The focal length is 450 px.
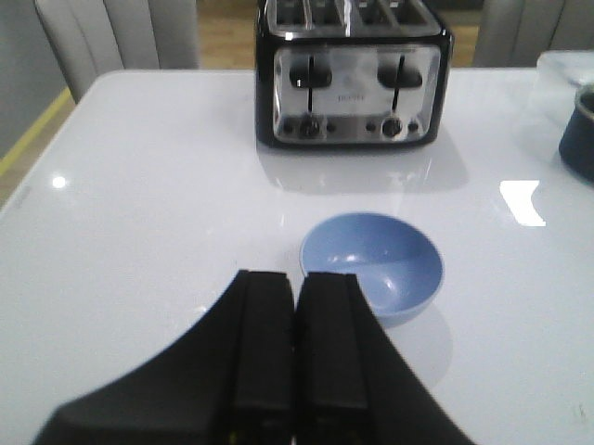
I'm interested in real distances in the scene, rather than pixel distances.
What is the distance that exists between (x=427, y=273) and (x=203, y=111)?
1.562ft

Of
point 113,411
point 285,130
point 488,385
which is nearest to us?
point 113,411

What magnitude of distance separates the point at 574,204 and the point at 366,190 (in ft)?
0.84

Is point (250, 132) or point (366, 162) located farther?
point (250, 132)

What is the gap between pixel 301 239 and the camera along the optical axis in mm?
524

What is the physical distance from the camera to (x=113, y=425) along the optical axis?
6.0 cm

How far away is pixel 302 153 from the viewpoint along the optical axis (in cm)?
66.2

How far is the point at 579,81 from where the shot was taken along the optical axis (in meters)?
0.67

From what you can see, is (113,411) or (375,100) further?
(375,100)

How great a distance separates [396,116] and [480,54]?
46.45 inches

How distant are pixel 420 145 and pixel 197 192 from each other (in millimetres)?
319

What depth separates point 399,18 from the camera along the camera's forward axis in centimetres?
64.2

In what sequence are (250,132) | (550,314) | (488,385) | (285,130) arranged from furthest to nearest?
(250,132), (285,130), (550,314), (488,385)

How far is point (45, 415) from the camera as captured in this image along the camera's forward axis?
0.37 m

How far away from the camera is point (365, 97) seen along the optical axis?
0.61 meters

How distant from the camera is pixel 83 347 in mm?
416

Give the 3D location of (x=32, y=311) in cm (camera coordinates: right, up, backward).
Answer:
(-25.8, -10.7, -44.7)

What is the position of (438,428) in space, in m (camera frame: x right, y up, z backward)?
(0.021, -0.034, -0.068)

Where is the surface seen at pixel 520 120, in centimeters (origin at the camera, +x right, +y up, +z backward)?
(35.6, 13.0, -73.4)

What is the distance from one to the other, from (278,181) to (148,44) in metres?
1.17

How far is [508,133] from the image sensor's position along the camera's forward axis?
0.70 m

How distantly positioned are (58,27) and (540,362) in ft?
4.61
